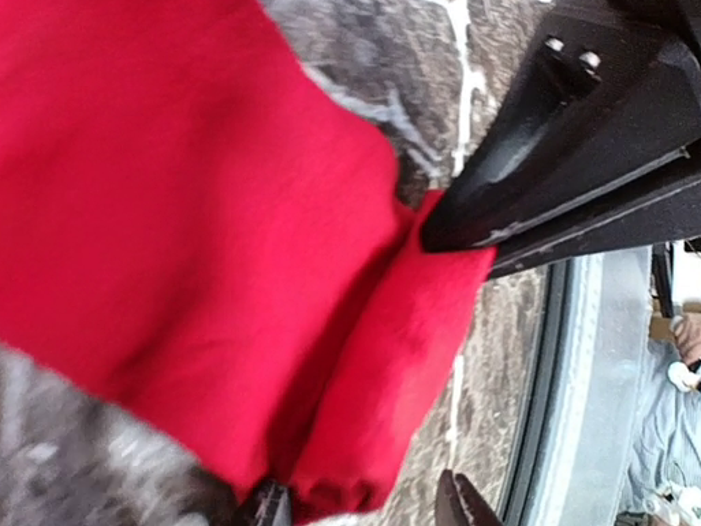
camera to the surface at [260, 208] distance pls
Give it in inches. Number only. 3.5
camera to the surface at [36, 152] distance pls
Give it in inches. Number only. 2.4
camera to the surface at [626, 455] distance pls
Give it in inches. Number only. 20.5
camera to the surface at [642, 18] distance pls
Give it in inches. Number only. 2.8
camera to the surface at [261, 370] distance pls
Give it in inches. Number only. 3.5
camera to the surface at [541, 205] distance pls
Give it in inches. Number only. 3.8
